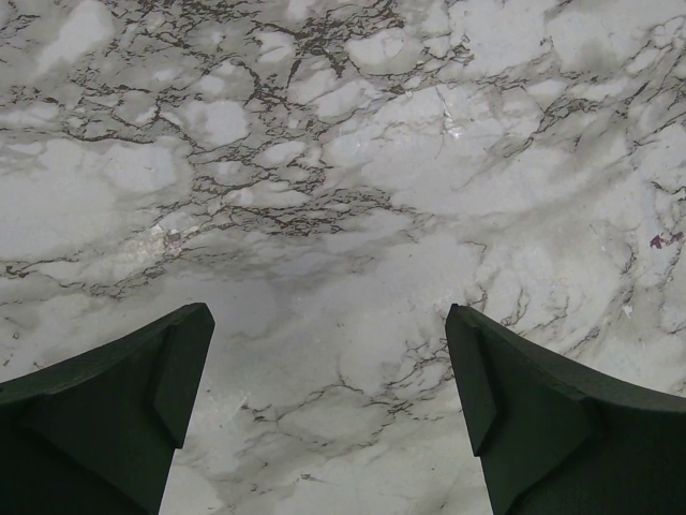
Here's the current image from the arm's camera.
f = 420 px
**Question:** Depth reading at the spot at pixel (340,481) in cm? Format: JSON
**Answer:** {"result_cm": 23.6}

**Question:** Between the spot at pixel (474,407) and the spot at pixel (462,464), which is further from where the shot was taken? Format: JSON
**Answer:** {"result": "spot at pixel (462,464)"}

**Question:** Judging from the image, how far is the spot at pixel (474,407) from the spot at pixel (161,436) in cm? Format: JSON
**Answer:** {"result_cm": 8.9}

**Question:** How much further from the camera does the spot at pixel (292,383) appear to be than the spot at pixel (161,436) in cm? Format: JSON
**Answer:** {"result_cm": 11.3}

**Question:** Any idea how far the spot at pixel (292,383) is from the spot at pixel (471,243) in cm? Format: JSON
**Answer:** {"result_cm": 12.6}

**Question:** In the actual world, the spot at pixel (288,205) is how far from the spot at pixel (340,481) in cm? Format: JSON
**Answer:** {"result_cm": 15.6}

